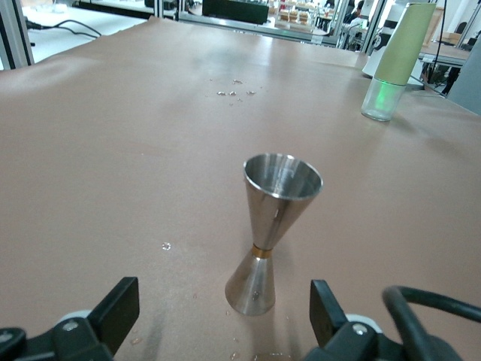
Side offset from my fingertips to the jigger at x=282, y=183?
The left-right offset of the jigger with respect to the end effector is 37 mm to the right.
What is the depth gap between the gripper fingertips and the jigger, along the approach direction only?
Moving straight along its axis, the tool tip reaches the level of the jigger after 34 mm.
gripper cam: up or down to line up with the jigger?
Judging by the wrist camera, the tool tip reaches alignment with the jigger by moving up.
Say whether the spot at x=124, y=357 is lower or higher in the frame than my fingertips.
The spot at x=124, y=357 is lower in the frame.
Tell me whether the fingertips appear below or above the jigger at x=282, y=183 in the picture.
In the picture, the fingertips are below the jigger at x=282, y=183.
